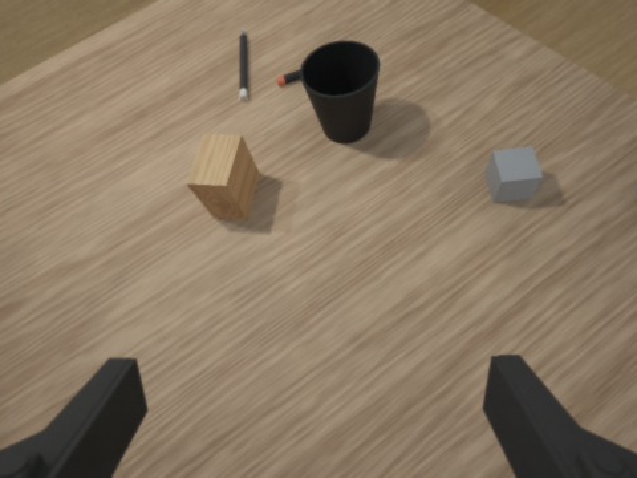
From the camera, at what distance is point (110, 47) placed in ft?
2.032

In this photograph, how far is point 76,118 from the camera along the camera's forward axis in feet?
1.824

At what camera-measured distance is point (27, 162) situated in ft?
1.743

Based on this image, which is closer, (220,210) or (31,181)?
(220,210)

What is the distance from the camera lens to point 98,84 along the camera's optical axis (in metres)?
0.583

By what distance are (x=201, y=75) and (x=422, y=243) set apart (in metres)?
0.393

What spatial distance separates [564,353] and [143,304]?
396mm

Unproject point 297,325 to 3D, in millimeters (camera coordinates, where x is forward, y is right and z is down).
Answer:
(375, -20, 83)

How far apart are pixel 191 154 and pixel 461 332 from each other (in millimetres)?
369

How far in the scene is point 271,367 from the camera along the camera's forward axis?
36.2 cm

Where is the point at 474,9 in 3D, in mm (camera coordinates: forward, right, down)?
(533, 210, -309)

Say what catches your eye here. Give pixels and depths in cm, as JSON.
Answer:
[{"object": "block", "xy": [224, 175], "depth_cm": 38.4}, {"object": "pen", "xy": [243, 68], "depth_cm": 53.5}, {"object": "cup", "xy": [341, 77], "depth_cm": 45.3}]

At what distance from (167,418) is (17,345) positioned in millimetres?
191

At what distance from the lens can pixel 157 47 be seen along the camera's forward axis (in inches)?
23.69

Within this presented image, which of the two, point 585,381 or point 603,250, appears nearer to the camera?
point 585,381

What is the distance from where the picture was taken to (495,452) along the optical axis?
1.004 feet

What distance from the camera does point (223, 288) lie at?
0.404m

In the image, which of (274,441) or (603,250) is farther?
(603,250)
